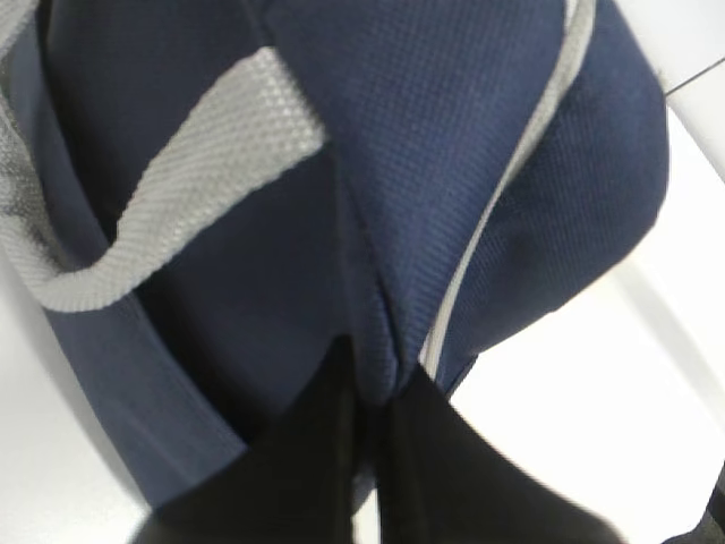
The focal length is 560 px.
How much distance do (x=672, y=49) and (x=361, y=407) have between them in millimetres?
651

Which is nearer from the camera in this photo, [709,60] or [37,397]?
[37,397]

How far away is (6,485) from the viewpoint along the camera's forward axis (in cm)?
19.0

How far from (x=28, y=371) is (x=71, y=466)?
1.50 inches

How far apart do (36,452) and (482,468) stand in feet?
0.613

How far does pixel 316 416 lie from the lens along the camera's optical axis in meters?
0.084

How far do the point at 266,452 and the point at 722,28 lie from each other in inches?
26.36

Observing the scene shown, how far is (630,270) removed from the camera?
45.7 centimetres

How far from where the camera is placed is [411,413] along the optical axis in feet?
0.283

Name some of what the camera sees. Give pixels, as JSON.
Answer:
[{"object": "grey handle", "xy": [171, 217]}]

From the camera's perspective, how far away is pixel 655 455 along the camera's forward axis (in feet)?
1.295

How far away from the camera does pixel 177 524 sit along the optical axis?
54 mm

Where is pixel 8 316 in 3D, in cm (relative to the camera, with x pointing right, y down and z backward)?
(-13.2, 2.4, -20.9)

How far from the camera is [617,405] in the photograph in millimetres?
391

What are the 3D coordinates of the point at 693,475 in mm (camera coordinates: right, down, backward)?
(241, 162, -409)

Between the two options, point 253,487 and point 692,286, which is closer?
point 253,487

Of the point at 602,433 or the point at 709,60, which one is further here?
the point at 709,60

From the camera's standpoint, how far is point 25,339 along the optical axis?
0.687ft
